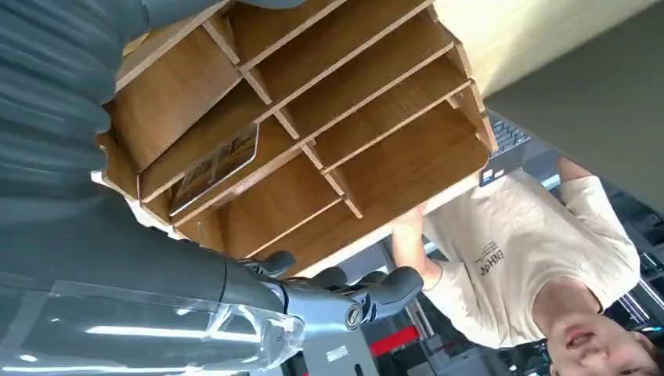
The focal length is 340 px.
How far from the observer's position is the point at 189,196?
17.0cm

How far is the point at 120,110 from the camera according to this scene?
0.20m

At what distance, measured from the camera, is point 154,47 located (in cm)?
15.7

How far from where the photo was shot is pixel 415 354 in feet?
3.40
